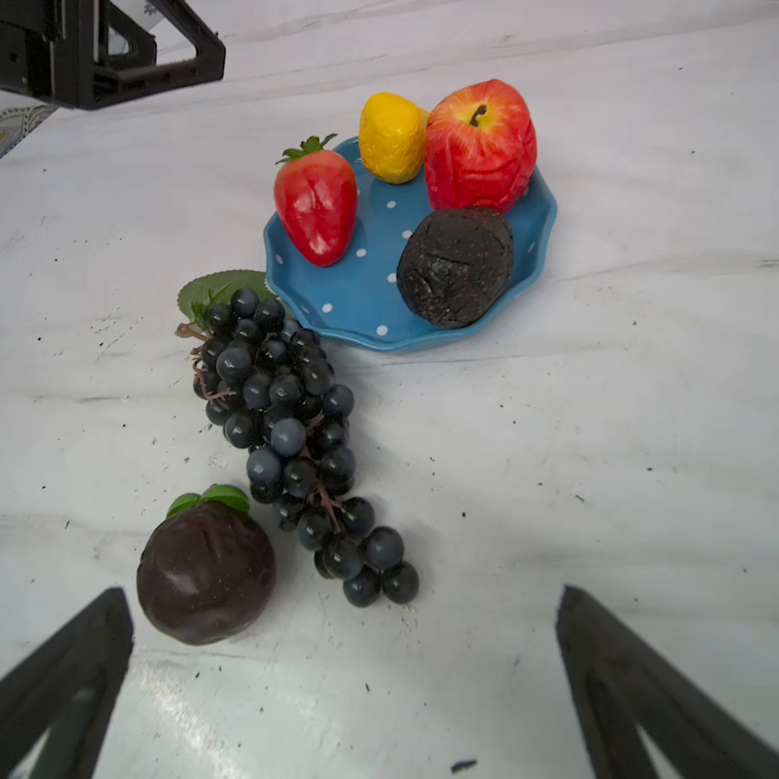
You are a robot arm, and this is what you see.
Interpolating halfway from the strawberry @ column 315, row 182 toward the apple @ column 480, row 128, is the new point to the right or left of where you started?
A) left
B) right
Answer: B
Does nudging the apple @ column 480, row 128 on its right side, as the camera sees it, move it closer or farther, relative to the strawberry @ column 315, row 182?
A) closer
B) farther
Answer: A
